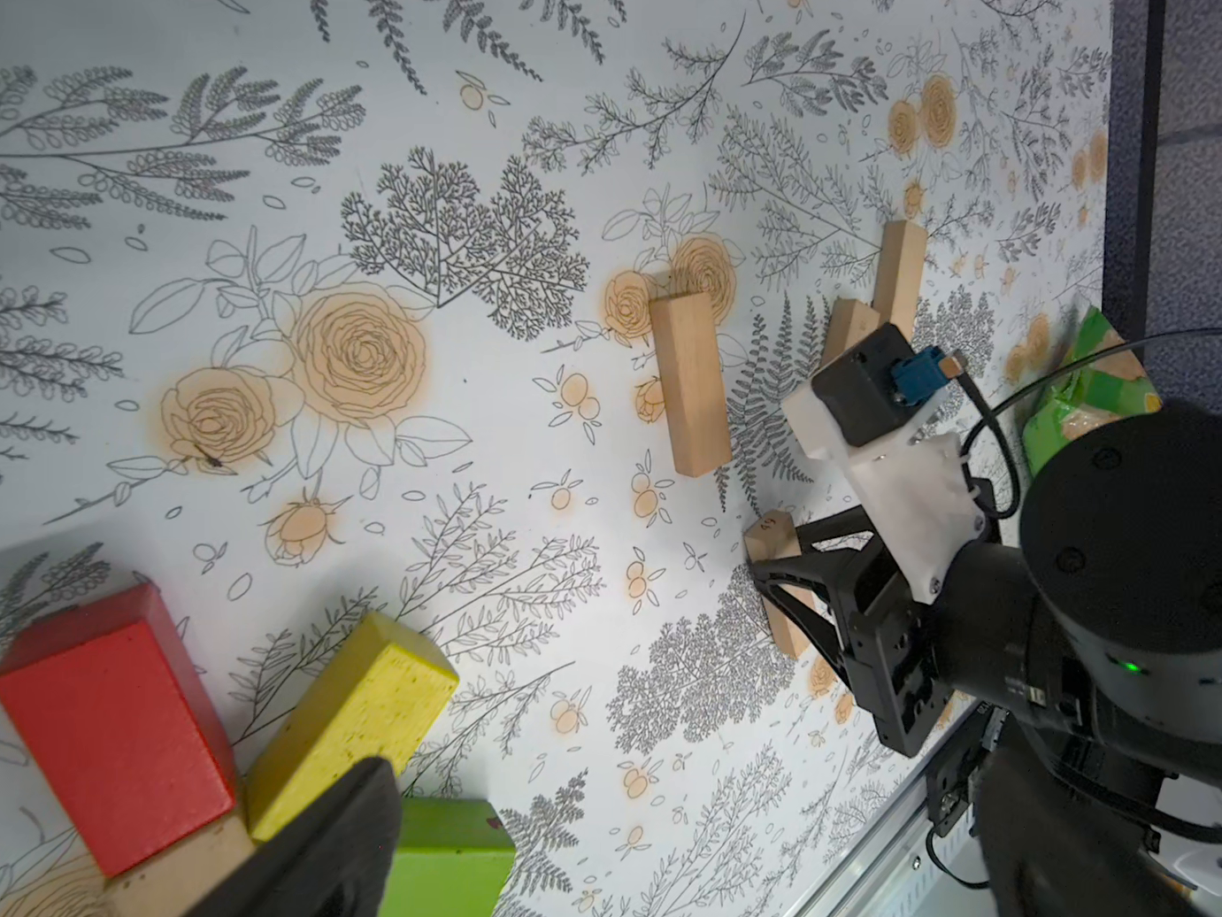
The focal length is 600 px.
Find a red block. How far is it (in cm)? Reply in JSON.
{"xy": [95, 681], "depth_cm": 14.3}
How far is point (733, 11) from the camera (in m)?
0.265
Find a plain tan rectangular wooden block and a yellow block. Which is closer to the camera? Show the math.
Plain tan rectangular wooden block: at (684, 327), depth ≈ 25.4 cm
Yellow block: at (378, 697), depth ≈ 18.2 cm
Comparison: 18.2 < 25.4
Closer: yellow block
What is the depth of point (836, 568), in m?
0.251
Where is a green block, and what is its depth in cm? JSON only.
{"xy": [454, 859], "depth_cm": 20.5}
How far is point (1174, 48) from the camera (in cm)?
54.0
